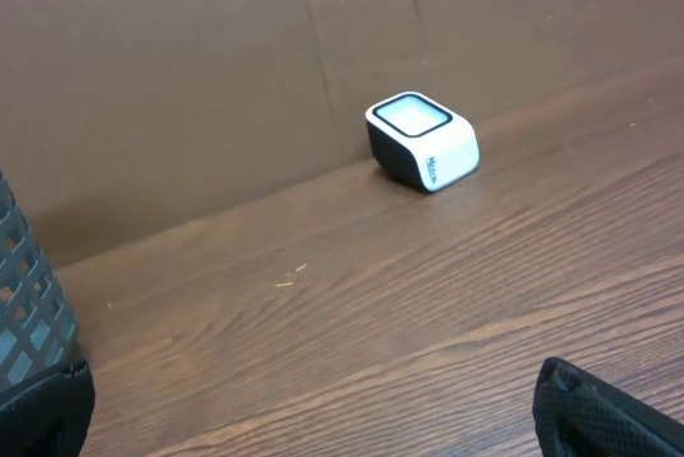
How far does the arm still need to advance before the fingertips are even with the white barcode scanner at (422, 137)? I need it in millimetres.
About 407 mm.
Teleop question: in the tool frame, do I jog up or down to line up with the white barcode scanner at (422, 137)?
Down.
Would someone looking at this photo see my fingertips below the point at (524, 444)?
No.
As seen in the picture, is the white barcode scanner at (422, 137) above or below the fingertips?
Above.
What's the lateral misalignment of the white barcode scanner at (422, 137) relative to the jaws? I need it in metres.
Right 0.130 m.
